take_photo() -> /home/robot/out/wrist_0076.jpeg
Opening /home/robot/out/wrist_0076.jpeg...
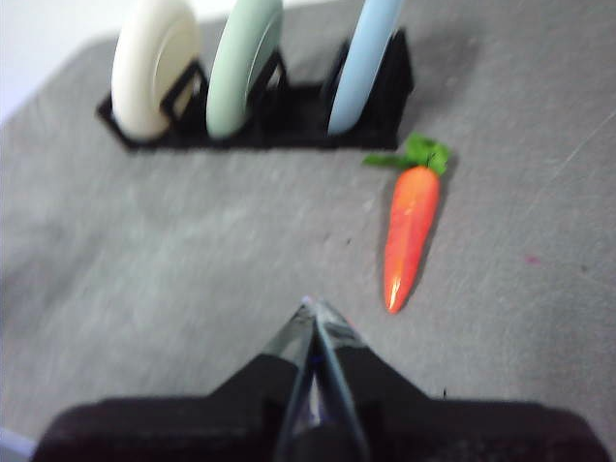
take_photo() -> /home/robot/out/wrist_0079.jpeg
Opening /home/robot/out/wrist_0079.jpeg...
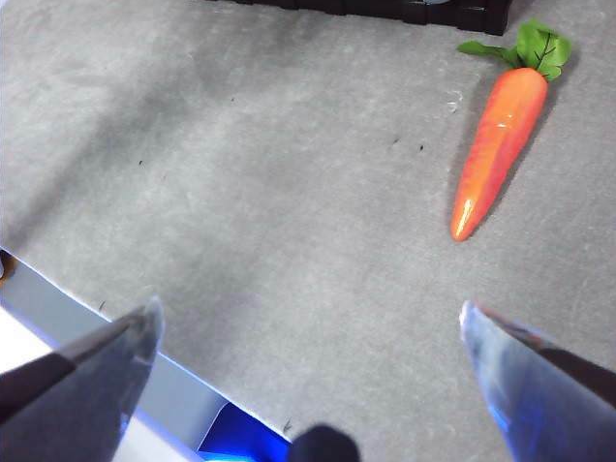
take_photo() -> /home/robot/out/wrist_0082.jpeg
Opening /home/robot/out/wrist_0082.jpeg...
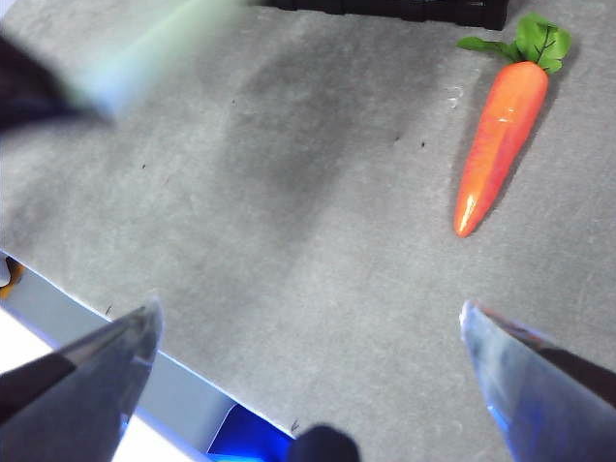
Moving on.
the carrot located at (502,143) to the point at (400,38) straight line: 17.2 cm
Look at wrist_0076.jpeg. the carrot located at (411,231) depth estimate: 37.7 cm
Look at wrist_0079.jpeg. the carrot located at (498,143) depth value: 32.0 cm
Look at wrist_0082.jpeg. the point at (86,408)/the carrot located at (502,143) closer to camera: the point at (86,408)
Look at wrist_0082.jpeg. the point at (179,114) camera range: 49.7 cm
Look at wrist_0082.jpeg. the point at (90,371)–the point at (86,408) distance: 0.8 cm
